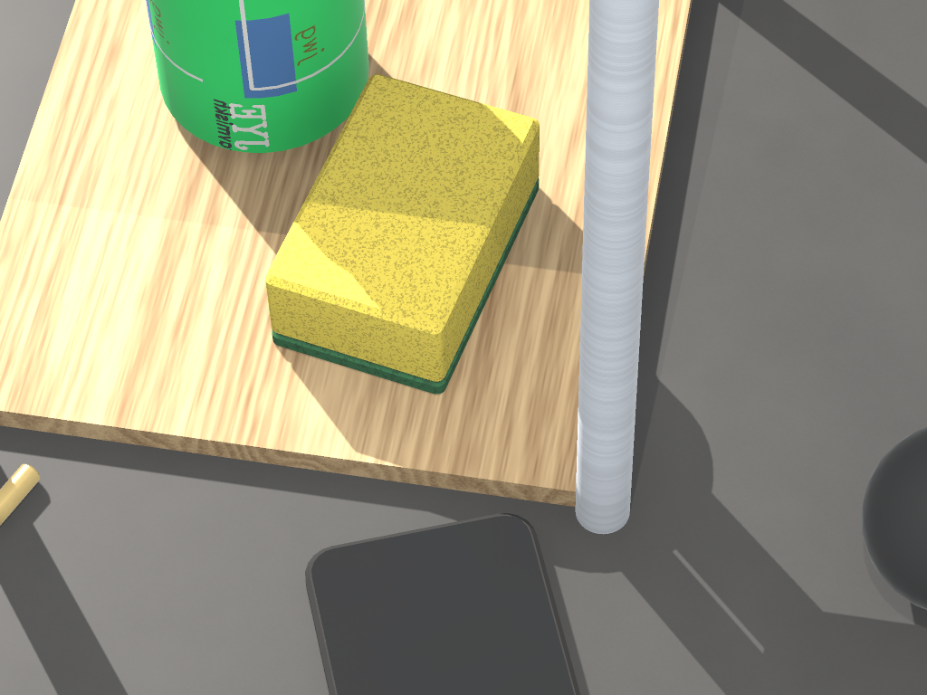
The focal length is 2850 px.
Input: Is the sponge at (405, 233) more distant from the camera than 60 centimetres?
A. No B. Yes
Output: B
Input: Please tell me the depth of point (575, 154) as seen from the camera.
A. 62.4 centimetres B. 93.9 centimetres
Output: B
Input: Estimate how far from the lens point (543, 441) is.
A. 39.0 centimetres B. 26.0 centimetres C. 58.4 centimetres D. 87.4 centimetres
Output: D
